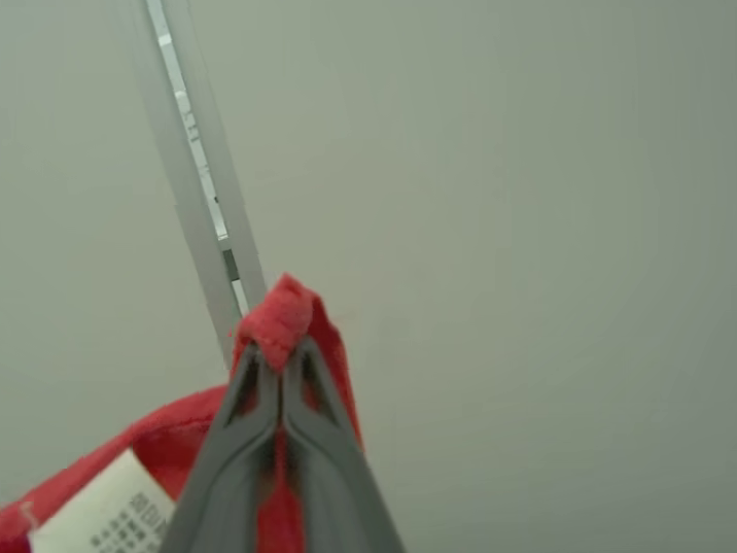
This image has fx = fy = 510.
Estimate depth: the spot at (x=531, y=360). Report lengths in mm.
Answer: Roughly 649 millimetres.
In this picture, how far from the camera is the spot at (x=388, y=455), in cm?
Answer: The depth is 67.1 centimetres.
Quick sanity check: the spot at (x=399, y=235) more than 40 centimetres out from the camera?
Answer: yes
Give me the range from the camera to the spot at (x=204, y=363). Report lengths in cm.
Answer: About 65.0 centimetres.
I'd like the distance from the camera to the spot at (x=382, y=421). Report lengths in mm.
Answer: It's 664 millimetres away.
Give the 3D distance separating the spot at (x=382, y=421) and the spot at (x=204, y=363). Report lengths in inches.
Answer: 9.7 inches or so.
